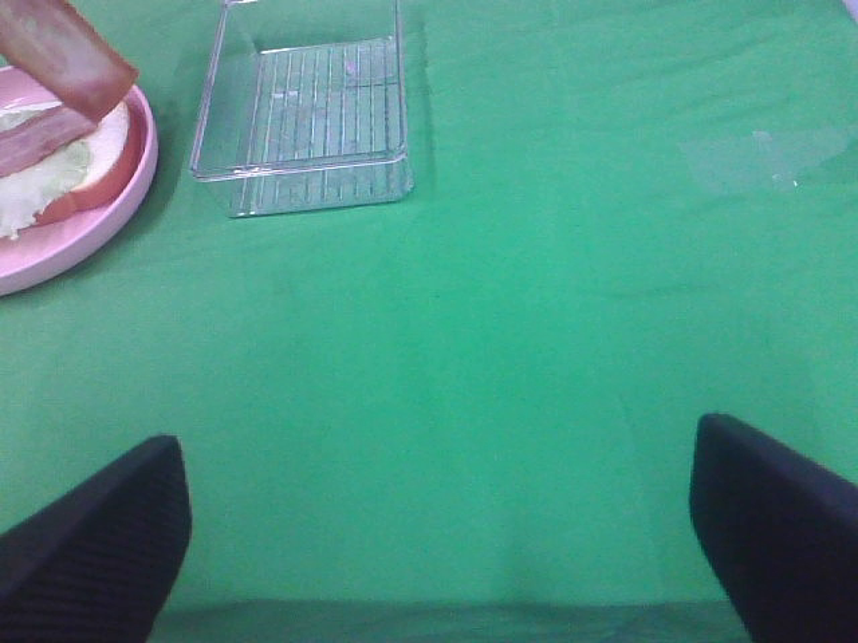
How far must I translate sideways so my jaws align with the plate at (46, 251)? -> Left: 234 millimeters
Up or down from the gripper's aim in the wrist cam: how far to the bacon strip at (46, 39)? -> Up: 72 millimeters
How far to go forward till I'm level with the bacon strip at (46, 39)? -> 308 millimeters
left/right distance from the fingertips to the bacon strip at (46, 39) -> Left: 207 millimeters
